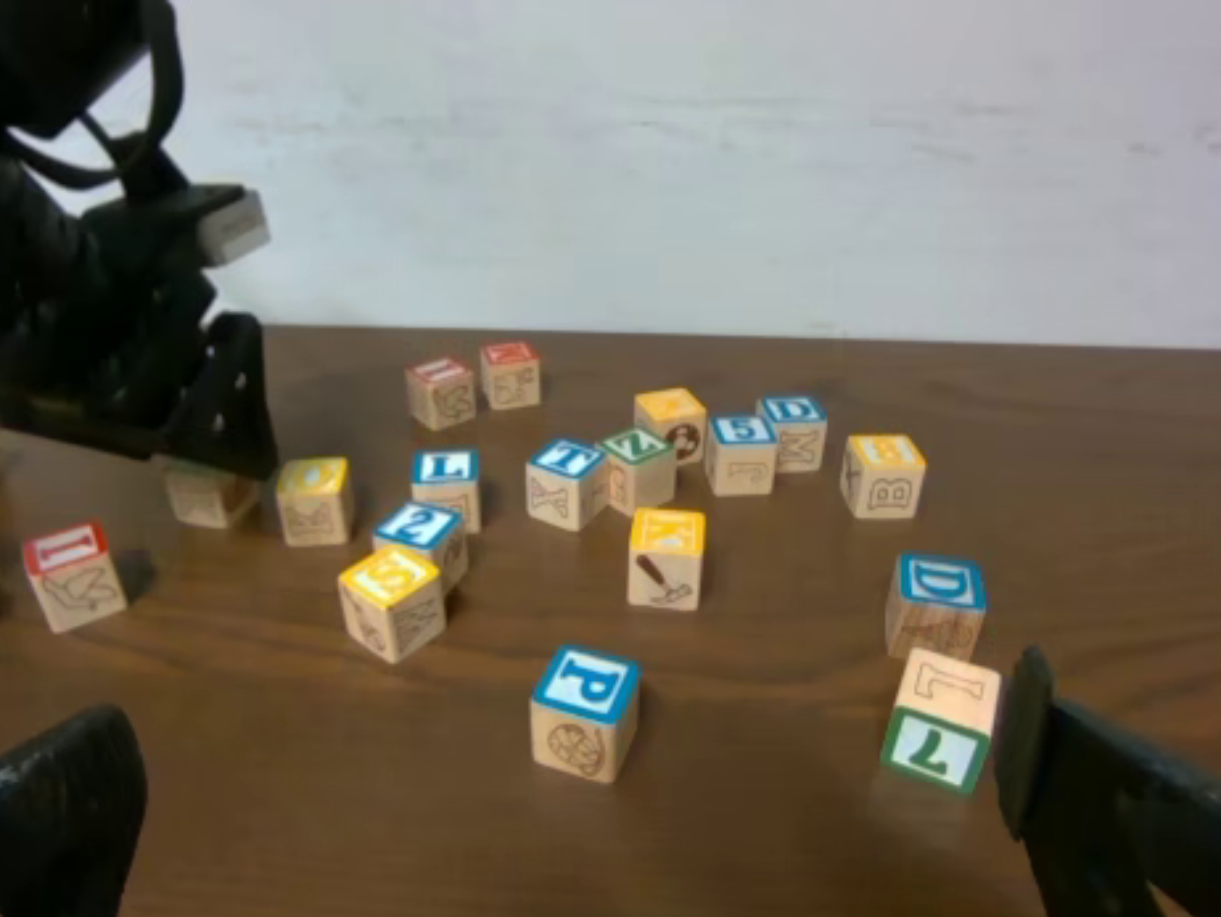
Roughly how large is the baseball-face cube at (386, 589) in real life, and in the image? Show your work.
Real size ≈ 4.1 cm
Opposite edges: (367, 557), (420, 646)
Size in pixels = √((420 − 367)² + (646 − 557)²) = 104 px
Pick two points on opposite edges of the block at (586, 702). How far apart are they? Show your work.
Real size ≈ 4.0 cm
Opposite edges: (569, 772), (598, 654)
Size in pixels = √((598 − 569)² + (772 − 654)²) = 122 px
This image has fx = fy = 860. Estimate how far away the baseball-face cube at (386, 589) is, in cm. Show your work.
Depth = focal length × real size ÷ size in pixels = 860 × 4.1 ÷ 104 = 33.9 cm
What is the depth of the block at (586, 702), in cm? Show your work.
Depth = focal length × real size ÷ size in pixels = 860 × 4.0 ÷ 122 = 28.2 cm
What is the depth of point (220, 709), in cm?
31.9
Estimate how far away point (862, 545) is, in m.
0.401
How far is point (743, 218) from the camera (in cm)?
57.2
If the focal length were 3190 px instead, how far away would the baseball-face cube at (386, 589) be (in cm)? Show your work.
Depth = focal length × real size ÷ size in pixels = 3190 × 4.1 ÷ 104 = 125.8 cm
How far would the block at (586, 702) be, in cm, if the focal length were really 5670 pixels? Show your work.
Depth = focal length × real size ÷ size in pixels = 5670 × 4.0 ÷ 122 = 185.9 cm
